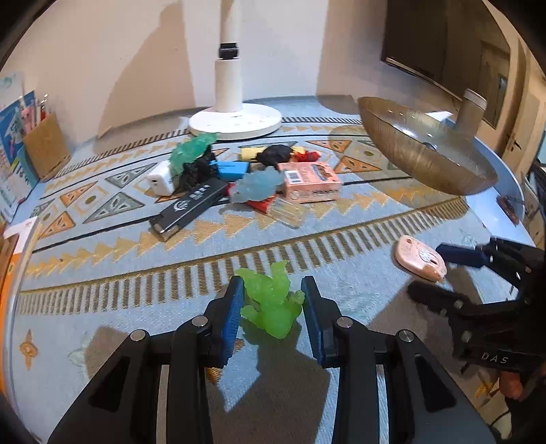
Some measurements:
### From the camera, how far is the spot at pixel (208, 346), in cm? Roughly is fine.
Looks like 7 cm.

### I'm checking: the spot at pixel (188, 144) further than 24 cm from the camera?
No

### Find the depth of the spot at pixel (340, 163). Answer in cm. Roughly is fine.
The depth is 25 cm.

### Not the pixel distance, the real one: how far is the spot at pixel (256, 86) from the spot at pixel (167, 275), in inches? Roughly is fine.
16 in

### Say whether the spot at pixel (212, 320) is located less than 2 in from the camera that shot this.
No

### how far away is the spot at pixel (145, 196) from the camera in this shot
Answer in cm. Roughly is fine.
It's about 20 cm away.

